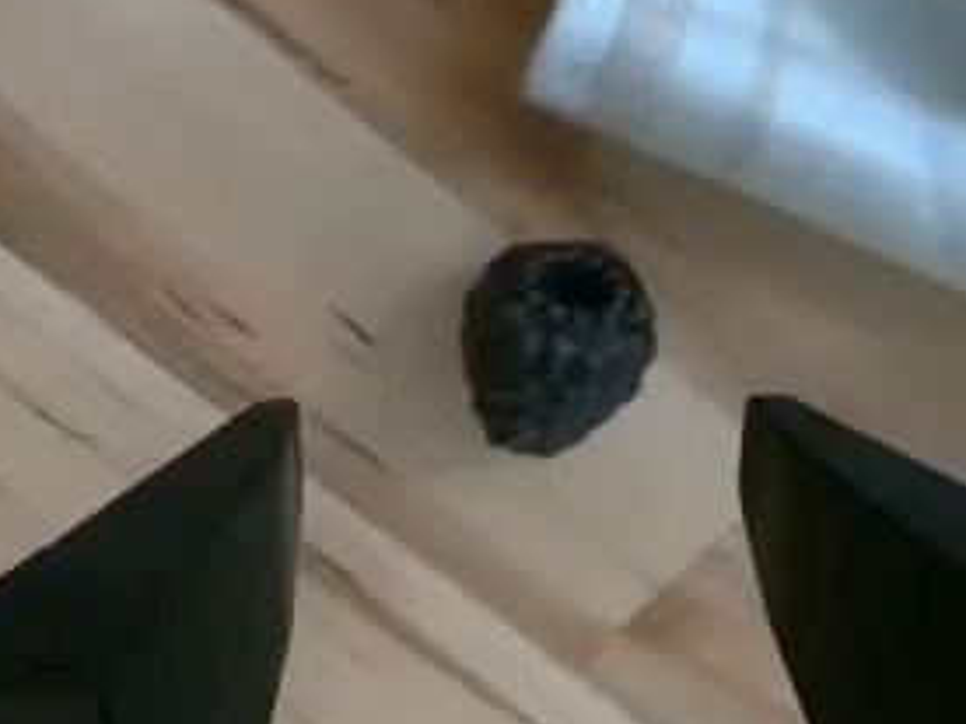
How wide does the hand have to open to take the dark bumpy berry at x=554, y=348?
Maybe 2.3cm.
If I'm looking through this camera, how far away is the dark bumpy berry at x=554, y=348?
12.6cm.
